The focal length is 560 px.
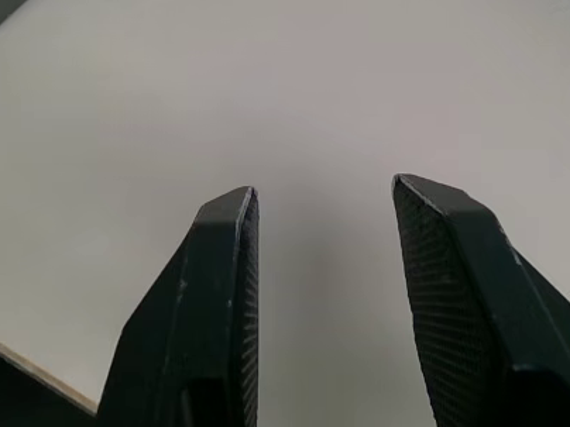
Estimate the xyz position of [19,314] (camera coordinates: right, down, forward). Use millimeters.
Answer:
(-81, 31, 169)

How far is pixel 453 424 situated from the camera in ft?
0.243

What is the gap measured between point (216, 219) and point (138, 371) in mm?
25

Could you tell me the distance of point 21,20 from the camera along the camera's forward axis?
0.225 metres

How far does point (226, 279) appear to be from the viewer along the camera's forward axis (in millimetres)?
68

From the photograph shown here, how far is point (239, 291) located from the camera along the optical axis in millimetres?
68

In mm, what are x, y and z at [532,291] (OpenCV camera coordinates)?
(29, 9, 65)

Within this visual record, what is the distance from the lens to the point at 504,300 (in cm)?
6.4

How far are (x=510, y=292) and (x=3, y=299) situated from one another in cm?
15.5

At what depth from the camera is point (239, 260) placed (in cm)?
7.2

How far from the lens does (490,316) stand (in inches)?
2.47

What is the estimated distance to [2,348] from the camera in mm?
169

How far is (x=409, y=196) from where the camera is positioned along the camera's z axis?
0.090 meters

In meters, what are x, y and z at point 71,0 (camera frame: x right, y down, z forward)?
(-0.094, -0.094, 0.235)

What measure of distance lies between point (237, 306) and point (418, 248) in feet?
0.108

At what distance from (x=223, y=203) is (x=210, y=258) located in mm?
26
